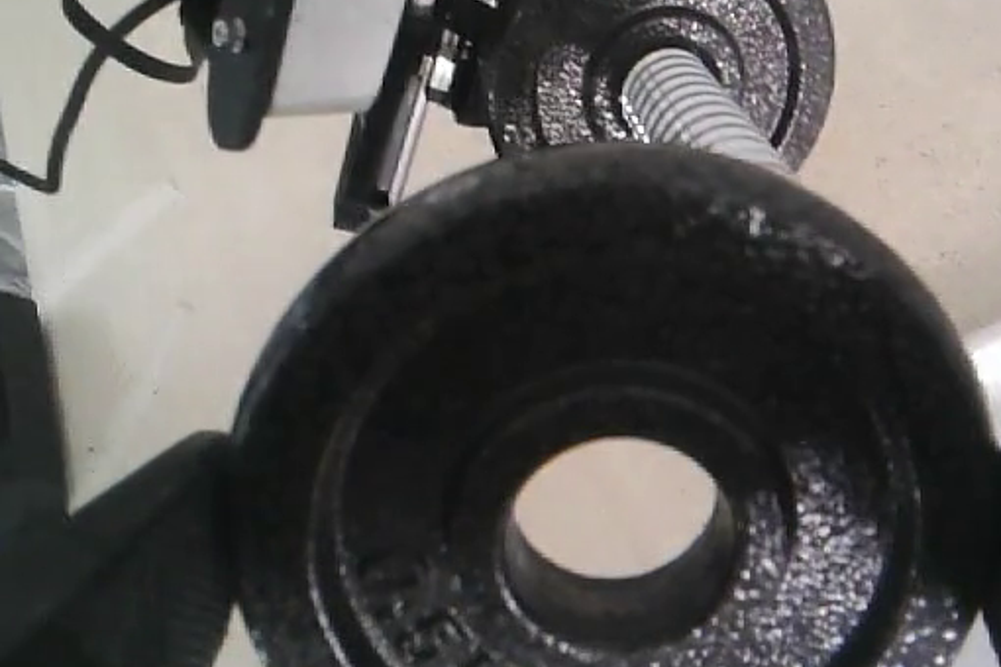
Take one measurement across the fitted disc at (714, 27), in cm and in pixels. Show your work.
Actual size ≈ 8.0 cm
Edge pixels: (509, 17), (833, 34)
Size in pixels = √((833 − 509)² + (34 − 17)²) = 324 px
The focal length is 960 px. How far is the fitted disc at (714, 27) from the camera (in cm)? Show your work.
Distance = focal length × actual size ÷ size in pixels = 960 × 8.0 ÷ 324 = 23.7 cm
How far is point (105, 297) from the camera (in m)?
0.512
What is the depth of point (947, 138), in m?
0.362
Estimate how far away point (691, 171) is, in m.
0.095
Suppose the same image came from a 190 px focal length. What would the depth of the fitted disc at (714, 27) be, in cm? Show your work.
Distance = focal length × actual size ÷ size in pixels = 190 × 8.0 ÷ 324 = 4.7 cm
